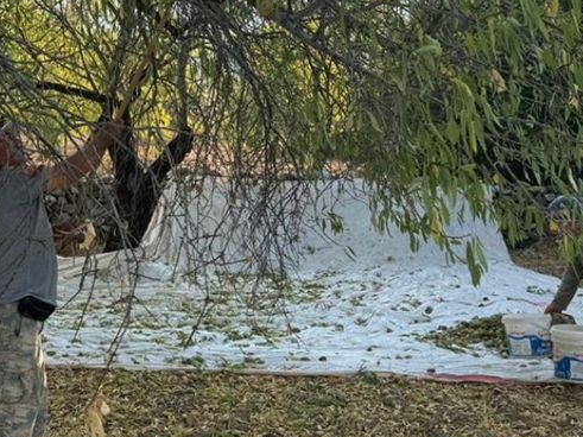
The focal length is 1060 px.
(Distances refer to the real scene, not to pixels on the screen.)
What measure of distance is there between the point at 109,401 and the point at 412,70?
8.62 feet

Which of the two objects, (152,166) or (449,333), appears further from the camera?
(449,333)

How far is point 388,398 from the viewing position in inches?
208

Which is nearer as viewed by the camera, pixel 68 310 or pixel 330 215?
pixel 330 215

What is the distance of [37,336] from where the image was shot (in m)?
3.74

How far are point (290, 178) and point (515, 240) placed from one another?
0.78m

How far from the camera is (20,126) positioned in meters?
2.19

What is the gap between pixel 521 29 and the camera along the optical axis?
9.61 feet

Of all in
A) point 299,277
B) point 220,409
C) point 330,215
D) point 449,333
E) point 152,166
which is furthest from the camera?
point 299,277

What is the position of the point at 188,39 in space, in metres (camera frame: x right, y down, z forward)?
(-0.25, -0.43, 2.54)

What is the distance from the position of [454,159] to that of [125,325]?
1.08 metres

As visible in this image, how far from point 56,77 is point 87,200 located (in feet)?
2.61

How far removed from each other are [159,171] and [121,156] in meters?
0.49

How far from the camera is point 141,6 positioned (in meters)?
2.65

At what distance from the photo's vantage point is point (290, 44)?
278 centimetres

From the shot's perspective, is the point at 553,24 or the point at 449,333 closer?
the point at 553,24

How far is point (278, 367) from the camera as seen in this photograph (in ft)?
19.0

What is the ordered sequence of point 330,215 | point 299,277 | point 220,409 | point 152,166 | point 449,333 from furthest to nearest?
point 299,277 → point 449,333 → point 220,409 → point 330,215 → point 152,166

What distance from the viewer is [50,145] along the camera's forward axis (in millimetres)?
2108

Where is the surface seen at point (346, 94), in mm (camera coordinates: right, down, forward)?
(144, -341, 2969)

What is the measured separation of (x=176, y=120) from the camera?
253cm

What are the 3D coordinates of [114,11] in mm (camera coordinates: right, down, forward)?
(-447, -528, 2657)

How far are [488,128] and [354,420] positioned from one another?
208cm
